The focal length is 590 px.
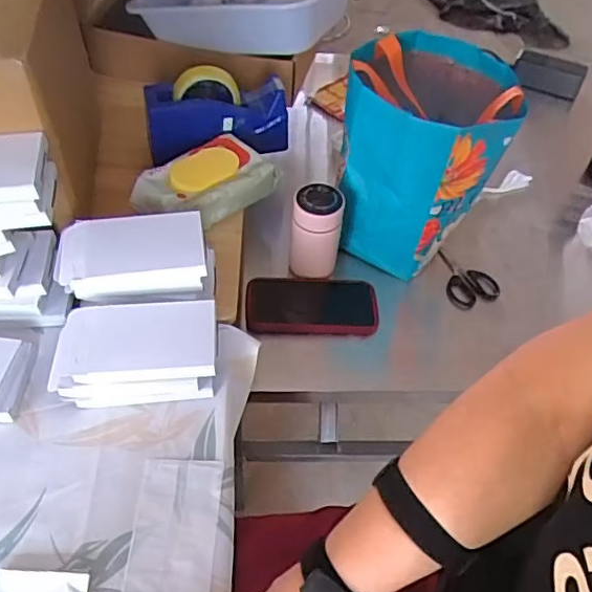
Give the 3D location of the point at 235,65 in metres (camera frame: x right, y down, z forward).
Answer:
(-0.100, -0.379, 0.958)

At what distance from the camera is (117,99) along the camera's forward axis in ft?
3.319

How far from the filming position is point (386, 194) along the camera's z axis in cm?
75.3

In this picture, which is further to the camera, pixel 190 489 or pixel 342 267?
pixel 342 267

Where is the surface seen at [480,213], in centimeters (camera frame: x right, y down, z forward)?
(29.4, -13.2, 93.9)

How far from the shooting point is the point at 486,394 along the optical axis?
372 millimetres

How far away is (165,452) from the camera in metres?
0.588

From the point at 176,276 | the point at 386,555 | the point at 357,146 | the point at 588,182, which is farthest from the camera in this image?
the point at 588,182

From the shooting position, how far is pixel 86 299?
675 millimetres

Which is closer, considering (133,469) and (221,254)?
(133,469)

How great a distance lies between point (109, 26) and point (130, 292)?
1.793ft

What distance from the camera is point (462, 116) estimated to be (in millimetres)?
896

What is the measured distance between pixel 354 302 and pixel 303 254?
113mm

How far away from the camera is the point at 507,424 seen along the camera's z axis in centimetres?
35.8

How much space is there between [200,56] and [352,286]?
19.06 inches

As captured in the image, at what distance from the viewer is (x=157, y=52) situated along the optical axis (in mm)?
1009

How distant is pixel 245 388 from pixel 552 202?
647mm

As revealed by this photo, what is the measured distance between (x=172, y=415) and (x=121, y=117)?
0.573 meters

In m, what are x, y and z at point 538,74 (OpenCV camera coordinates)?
(0.485, -0.443, 1.176)

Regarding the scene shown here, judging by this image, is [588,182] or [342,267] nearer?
[342,267]

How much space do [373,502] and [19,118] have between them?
51.4 cm

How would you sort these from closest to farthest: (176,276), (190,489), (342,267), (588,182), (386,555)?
(386,555)
(190,489)
(176,276)
(342,267)
(588,182)

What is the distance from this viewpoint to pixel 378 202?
770 mm
